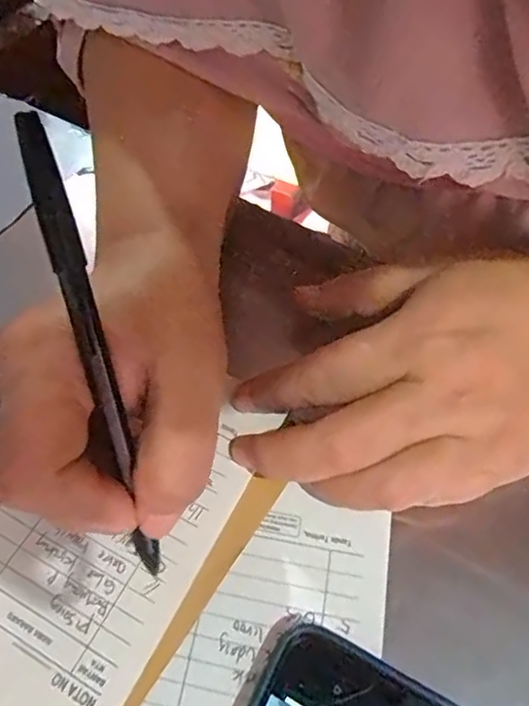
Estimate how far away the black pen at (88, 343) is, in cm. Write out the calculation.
Edges: (25, 110), (157, 573)
Physical size across the line of sight ≈ 14.5 cm
Size in pixels = √((157 - 25)² + (573 - 110)²) = 481 px
Focal length ≈ 560 px
Distance = focal length · physical size / size in pixels = 560 · 14.5 / 481 = 16.9 cm
